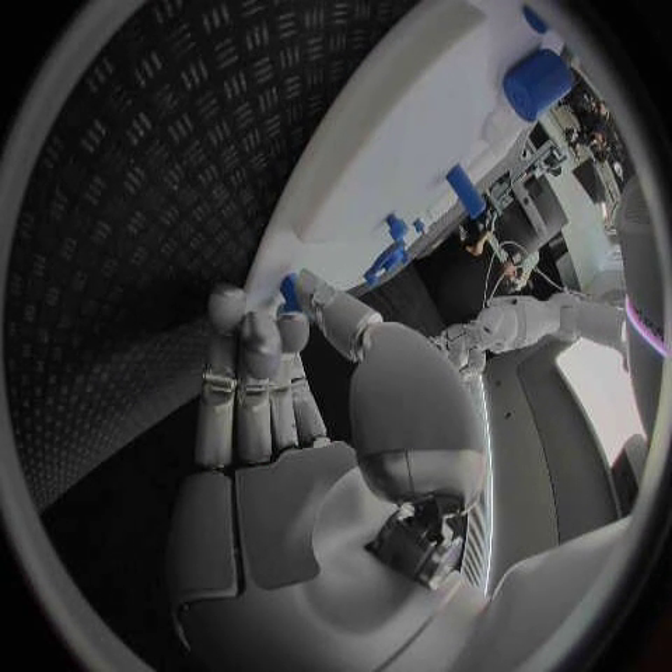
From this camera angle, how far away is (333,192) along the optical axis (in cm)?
6.2

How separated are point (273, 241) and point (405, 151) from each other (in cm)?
7.0

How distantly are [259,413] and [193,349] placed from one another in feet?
0.246

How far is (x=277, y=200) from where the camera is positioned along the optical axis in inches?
2.96

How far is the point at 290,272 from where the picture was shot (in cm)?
12.5

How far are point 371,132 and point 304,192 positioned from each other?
0.103 ft

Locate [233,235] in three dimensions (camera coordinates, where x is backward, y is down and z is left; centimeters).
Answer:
(-7.3, -3.5, 4.3)

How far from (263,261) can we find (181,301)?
0.153 ft

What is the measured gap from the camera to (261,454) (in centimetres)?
8.1

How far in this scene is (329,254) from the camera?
14.5 cm

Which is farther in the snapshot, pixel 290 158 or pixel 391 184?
pixel 391 184

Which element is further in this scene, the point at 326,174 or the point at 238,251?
the point at 238,251

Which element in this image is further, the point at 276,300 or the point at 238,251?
the point at 276,300

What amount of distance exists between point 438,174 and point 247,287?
5.82 inches

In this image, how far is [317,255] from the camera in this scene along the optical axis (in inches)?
5.17

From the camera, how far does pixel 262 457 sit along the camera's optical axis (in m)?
0.081

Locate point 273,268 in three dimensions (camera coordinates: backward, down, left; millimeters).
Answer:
(-106, -32, 34)

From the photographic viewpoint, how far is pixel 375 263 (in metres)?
0.279

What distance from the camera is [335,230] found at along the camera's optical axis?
0.287 ft

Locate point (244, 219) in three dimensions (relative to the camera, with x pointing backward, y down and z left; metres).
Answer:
(-0.070, -0.040, 0.037)

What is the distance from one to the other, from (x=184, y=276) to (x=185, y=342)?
0.172 feet

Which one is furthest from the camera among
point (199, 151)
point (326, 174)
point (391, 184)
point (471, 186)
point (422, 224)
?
point (422, 224)

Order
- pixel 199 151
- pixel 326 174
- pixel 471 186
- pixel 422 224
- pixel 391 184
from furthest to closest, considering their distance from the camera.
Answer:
1. pixel 422 224
2. pixel 471 186
3. pixel 391 184
4. pixel 326 174
5. pixel 199 151
